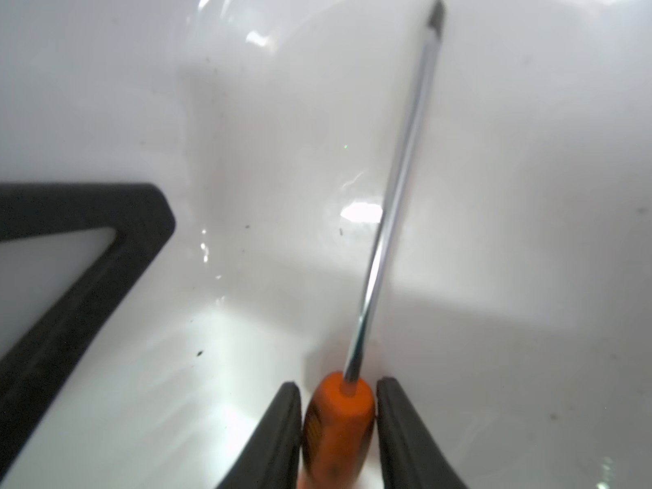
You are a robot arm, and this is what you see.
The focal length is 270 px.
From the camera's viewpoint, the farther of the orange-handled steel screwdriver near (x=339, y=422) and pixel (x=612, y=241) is the orange-handled steel screwdriver near (x=339, y=422).
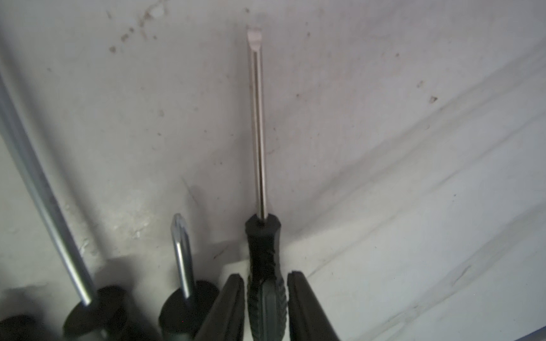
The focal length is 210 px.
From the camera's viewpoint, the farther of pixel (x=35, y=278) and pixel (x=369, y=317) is pixel (x=369, y=317).
